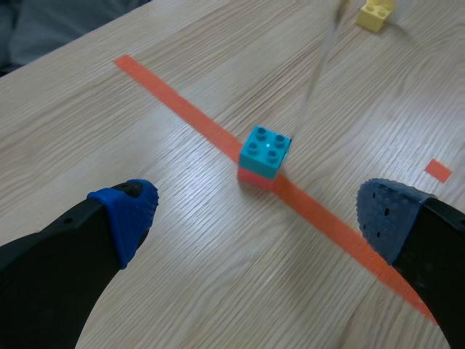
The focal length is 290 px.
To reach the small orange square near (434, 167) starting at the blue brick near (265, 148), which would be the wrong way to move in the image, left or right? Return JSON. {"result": "left"}
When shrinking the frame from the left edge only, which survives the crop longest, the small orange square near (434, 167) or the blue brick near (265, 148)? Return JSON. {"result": "the small orange square"}
